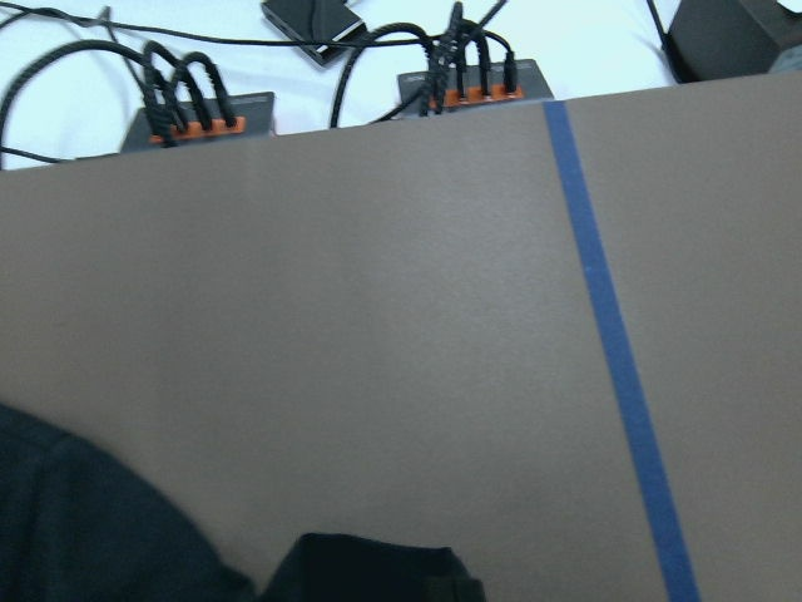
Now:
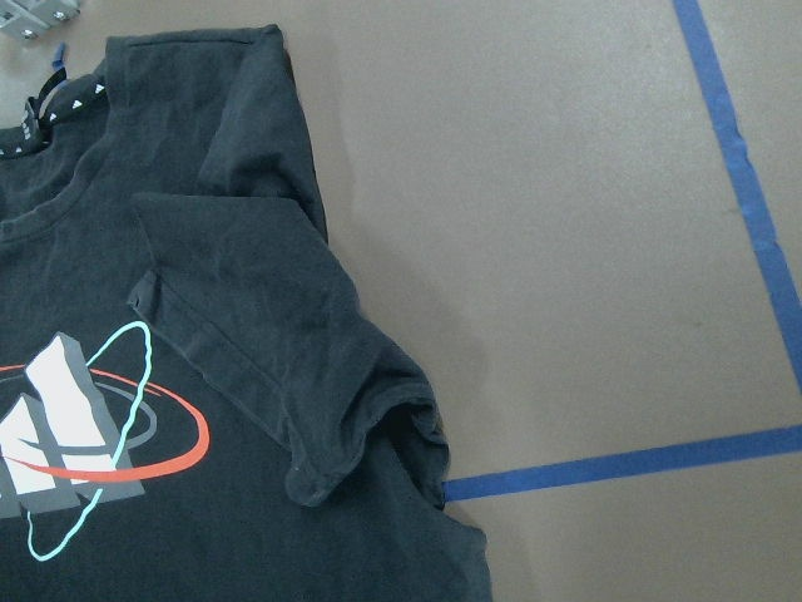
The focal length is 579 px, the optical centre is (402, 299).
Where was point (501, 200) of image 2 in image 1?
out of view
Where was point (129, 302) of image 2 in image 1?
out of view
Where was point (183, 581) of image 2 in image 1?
out of view
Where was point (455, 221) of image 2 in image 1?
out of view
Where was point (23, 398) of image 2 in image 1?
out of view
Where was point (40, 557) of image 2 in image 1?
out of view
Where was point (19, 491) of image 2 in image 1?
out of view
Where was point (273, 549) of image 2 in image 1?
out of view
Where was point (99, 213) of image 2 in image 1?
out of view
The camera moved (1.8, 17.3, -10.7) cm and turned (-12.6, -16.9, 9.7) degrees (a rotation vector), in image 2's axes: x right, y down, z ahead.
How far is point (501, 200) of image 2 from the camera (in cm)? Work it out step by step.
In image 1: out of view, so can't triangulate
Depth: about 29.0 cm
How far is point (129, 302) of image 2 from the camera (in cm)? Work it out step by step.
In image 1: out of view, so can't triangulate
Depth: about 36.2 cm
